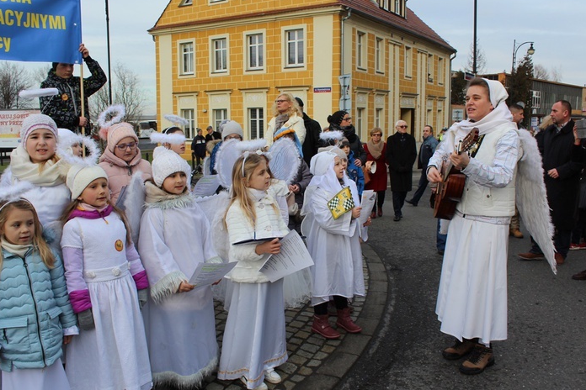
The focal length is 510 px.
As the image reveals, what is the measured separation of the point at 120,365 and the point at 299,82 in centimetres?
2568

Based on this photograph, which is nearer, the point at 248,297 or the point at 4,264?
the point at 4,264

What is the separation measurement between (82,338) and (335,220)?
7.86 feet

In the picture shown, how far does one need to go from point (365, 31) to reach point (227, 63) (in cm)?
823

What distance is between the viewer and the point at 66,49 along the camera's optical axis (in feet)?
16.1

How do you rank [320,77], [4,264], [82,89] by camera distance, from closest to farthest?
[4,264] < [82,89] < [320,77]

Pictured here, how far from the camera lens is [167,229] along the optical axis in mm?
3694

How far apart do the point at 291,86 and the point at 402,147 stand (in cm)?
1754

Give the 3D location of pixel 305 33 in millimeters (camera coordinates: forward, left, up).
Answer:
(27258, -655, 8659)

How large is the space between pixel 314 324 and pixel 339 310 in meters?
0.30

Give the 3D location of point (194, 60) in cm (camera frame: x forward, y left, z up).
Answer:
(3122, 599, 826)

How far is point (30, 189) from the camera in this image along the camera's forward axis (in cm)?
342

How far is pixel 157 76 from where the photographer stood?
3286 centimetres

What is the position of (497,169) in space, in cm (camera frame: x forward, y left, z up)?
(382, -153, 19)

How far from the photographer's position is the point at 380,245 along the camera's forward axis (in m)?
8.88

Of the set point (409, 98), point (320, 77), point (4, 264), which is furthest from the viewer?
point (409, 98)

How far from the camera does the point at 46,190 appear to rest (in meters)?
3.48

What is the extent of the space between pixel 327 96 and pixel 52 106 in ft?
74.7

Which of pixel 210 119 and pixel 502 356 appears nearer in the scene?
pixel 502 356

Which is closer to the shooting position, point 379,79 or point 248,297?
point 248,297

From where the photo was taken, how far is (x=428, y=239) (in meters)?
9.19

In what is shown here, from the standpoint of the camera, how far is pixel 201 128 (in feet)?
104

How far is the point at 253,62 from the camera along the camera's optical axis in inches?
1167
